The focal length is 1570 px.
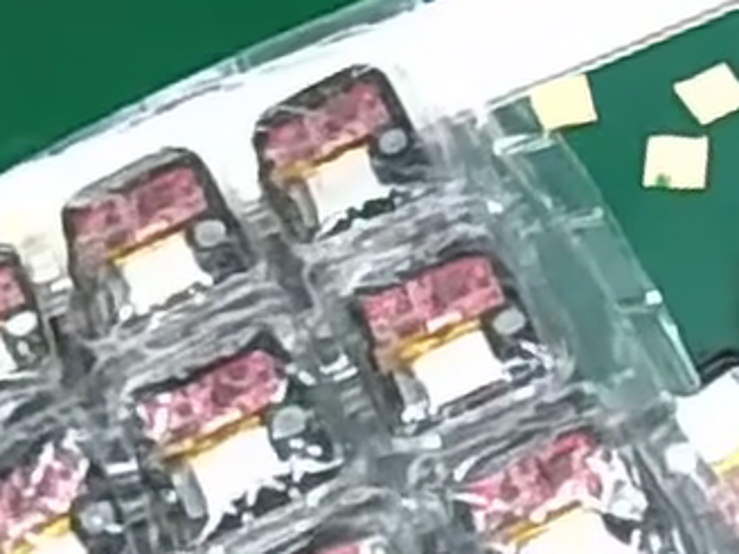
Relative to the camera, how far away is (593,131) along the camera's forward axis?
15.98 inches

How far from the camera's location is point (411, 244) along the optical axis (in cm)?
35.9

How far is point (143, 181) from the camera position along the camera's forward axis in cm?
39.1

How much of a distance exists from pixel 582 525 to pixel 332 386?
0.209ft

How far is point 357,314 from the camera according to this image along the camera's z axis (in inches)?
13.93

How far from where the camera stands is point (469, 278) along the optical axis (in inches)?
14.00

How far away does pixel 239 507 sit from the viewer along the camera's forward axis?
0.333m

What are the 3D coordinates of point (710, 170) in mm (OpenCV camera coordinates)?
(86, -27, 391)

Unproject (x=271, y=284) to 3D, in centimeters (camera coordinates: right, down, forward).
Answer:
(-2.2, 0.2, 36.1)

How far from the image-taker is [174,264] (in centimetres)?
37.9

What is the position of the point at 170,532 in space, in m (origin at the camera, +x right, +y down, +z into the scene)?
(-0.041, 0.053, 0.334)

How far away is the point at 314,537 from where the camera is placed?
1.071 ft

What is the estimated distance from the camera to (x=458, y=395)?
341mm

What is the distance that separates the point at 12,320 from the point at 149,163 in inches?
1.96
